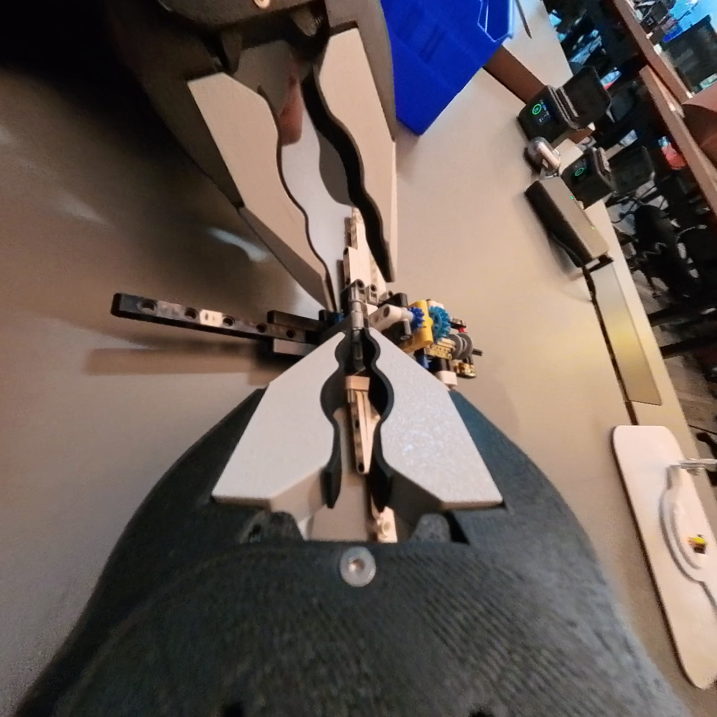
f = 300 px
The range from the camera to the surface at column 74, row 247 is 5.6 in.
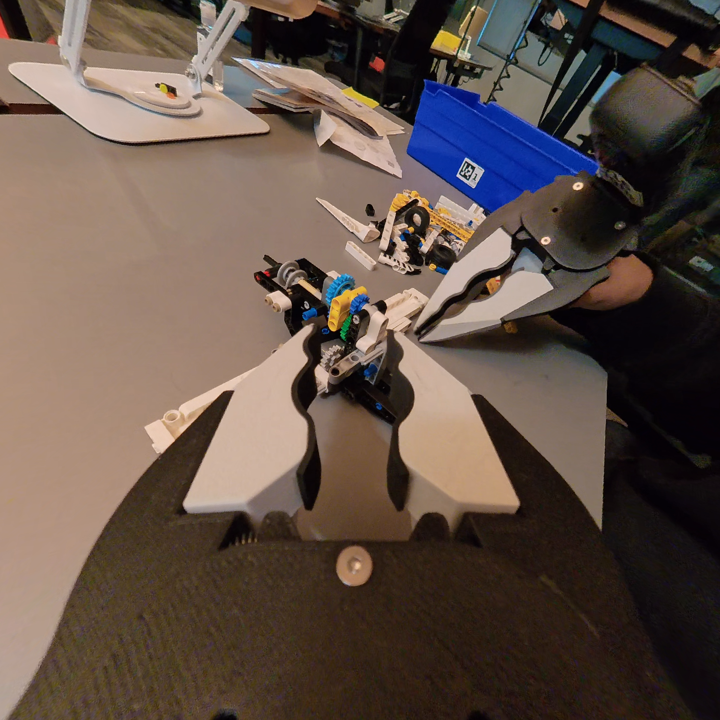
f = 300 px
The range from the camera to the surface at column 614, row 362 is 12.8 in.
